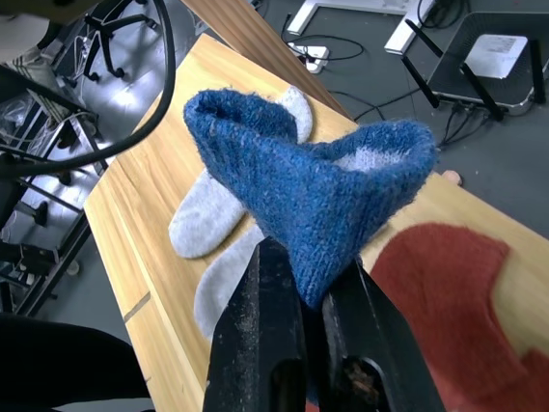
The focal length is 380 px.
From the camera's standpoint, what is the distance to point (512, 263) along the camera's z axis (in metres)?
0.217

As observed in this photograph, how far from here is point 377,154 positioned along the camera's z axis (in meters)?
0.085

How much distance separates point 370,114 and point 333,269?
3.539 feet

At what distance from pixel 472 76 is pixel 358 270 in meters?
0.903

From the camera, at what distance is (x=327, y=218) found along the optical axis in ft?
0.205

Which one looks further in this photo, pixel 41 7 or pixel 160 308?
pixel 160 308

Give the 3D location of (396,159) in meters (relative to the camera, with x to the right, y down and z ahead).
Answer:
(0.026, -0.010, 0.081)

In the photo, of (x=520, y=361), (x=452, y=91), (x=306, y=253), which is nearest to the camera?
(x=306, y=253)

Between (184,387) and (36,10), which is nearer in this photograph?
(36,10)

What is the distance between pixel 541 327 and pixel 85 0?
0.252 m

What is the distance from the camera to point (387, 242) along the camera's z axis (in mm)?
260

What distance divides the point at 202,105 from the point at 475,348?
0.675 feet

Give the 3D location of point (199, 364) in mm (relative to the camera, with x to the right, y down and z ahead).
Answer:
(-64, 135, 321)

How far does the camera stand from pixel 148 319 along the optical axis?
379 mm

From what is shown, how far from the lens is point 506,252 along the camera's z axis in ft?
0.718

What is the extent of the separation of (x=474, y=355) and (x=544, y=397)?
0.033 m

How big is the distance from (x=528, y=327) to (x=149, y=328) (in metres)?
0.317

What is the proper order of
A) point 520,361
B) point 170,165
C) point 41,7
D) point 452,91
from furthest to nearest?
1. point 452,91
2. point 170,165
3. point 520,361
4. point 41,7

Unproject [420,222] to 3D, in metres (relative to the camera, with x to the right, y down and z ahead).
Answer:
(0.097, 0.011, 0.253)

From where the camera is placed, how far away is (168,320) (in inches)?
14.24

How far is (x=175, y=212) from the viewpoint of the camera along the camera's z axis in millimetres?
417

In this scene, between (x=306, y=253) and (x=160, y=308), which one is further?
(x=160, y=308)

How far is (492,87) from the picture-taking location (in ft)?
2.810
